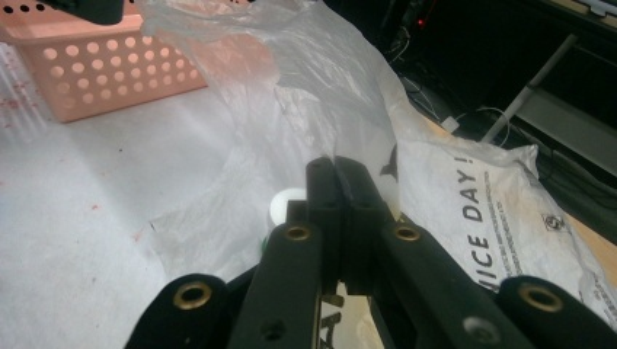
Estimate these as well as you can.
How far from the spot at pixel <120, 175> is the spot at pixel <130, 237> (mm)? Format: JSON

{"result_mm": 64}

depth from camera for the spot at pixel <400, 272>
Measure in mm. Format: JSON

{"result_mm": 62}

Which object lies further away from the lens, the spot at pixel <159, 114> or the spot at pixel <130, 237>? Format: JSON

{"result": "spot at pixel <159, 114>"}

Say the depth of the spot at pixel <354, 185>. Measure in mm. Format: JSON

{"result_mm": 91}

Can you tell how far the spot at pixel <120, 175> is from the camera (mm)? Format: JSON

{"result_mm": 264}

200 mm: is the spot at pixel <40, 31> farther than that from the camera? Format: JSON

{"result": true}

